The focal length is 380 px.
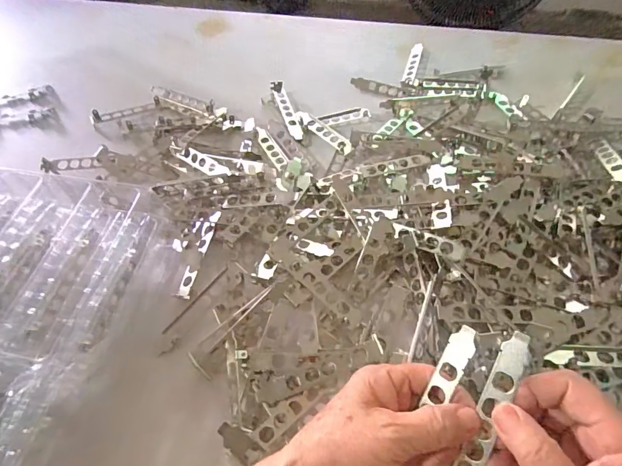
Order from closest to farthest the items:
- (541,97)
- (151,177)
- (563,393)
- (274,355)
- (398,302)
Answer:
(563,393) → (274,355) → (398,302) → (151,177) → (541,97)

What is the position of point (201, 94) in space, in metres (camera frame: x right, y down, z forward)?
(-0.180, -0.227, 0.622)

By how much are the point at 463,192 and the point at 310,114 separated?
0.248 m

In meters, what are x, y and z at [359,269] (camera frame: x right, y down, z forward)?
(0.052, 0.039, 0.409)

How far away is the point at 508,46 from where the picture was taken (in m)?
0.673

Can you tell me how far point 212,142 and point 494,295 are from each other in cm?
42.0

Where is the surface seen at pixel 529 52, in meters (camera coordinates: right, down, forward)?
(0.379, -0.312, 0.659)

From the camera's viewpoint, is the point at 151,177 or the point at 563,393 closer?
the point at 563,393

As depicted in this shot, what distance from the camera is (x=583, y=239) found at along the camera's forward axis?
405 millimetres

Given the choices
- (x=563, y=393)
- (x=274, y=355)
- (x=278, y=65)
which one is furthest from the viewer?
(x=278, y=65)

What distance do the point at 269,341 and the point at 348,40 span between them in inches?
23.32

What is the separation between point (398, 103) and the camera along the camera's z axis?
22.61 inches

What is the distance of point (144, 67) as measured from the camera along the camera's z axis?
684 millimetres

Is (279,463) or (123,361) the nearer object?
(279,463)

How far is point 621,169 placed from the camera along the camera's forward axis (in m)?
0.456

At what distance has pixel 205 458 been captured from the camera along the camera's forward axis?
34.2 centimetres

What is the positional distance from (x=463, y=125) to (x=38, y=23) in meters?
0.951

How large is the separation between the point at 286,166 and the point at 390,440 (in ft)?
1.152

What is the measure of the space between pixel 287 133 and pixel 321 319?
0.282 metres

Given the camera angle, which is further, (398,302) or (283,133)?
(283,133)

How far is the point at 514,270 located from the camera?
409 mm

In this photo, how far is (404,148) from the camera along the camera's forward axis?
1.713 feet

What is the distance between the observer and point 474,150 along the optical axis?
1.651 ft
